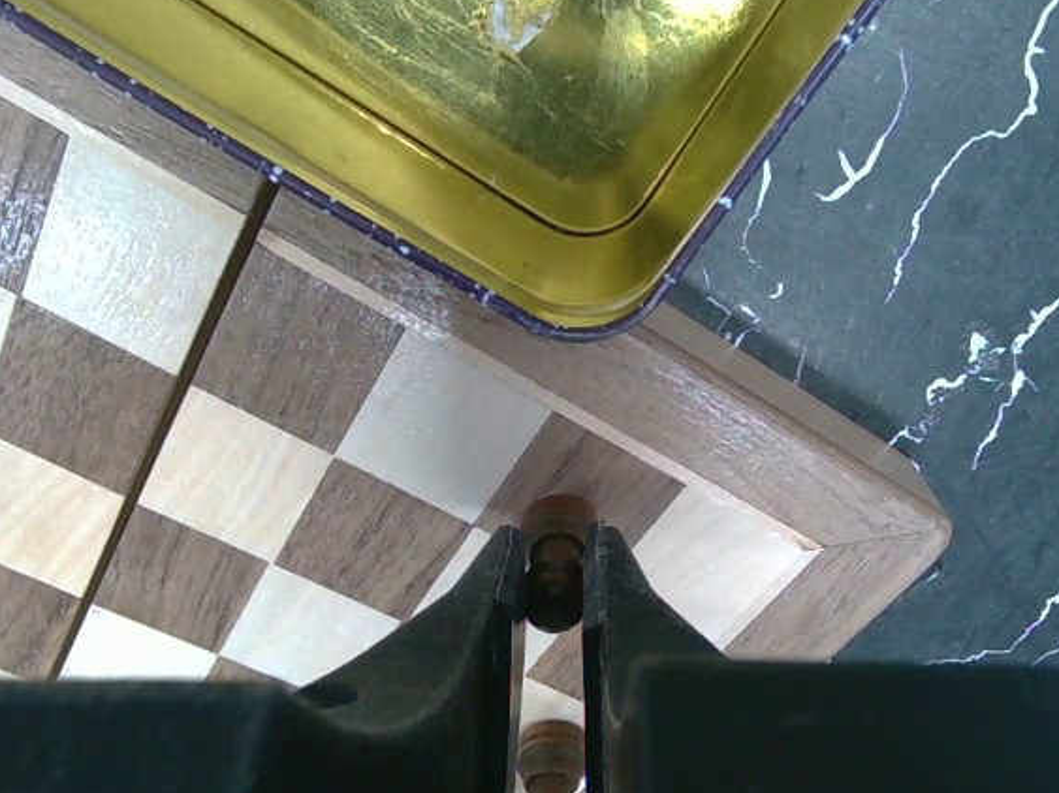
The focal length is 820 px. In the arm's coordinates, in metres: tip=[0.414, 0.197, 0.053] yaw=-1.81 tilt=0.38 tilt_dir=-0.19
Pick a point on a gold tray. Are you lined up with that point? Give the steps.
Gold tray: at (535, 124)
Going straight down, the gripper lands at: (556, 544)
Error right in the image: about -0.003 m
Error up in the image: about 0.069 m
Image right, in the arm's axes = (cos(yaw), sin(yaw)) = (cos(-1.81), sin(-1.81)) = (-0.237, -0.972)
Image up, in the arm's axes = (-sin(yaw), cos(yaw)) = (0.972, -0.237)
Move = error right * image right + error up * image up = -0.003 * (-0.237, -0.972) + 0.069 * (0.972, -0.237) = (0.068, -0.013) m
Goal = tip + move = (0.414, 0.197) + (0.068, -0.013) = (0.482, 0.184) m
Length of the move = sqrt(0.068^2 + (-0.013)^2) = 0.069 m
Lined up (within 0.02 m)? 0.069 >= 0.02, so no
